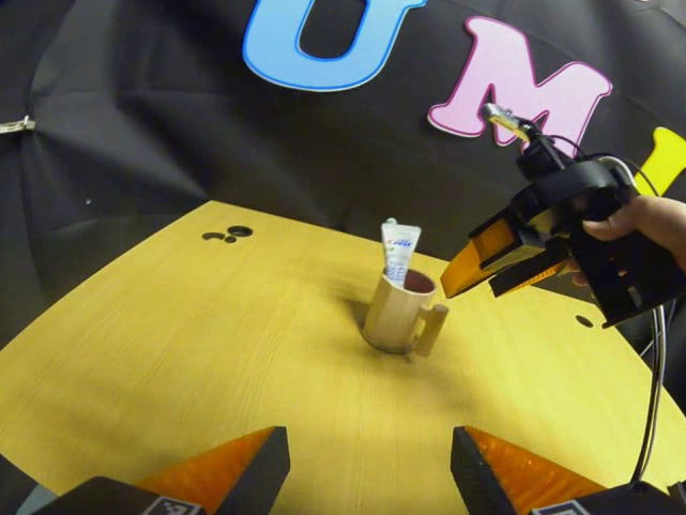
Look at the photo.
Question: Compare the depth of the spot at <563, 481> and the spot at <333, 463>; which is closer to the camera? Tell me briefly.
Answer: Closer: the spot at <563, 481>

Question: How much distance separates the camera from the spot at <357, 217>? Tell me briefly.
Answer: About 30.1 inches from the camera.

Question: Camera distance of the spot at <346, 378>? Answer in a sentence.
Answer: The spot at <346, 378> sits about 15.1 inches away.

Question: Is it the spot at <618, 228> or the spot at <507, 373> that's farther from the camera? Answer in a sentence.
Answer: My answer is the spot at <507, 373>.

